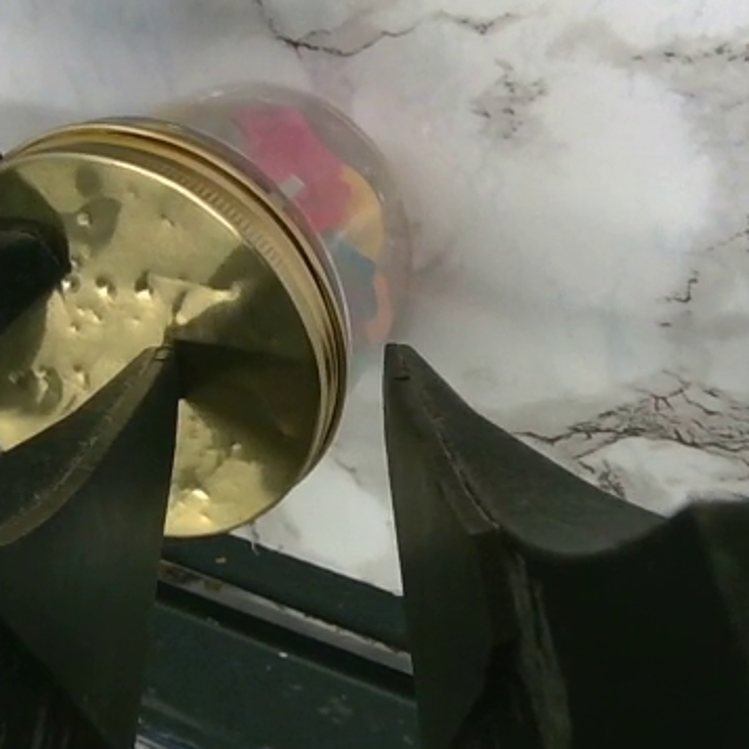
1. In order to align with the tipped jar at <361, 246>, should the arm translate left or right?
A: right
B: left
A: right
2. In gripper-forward terms, how far away is the tipped jar at <361, 246> from the tips?
A: 0.4 centimeters
B: 0.8 centimeters
C: 1.6 centimeters
D: 3.0 centimeters
D: 3.0 centimeters
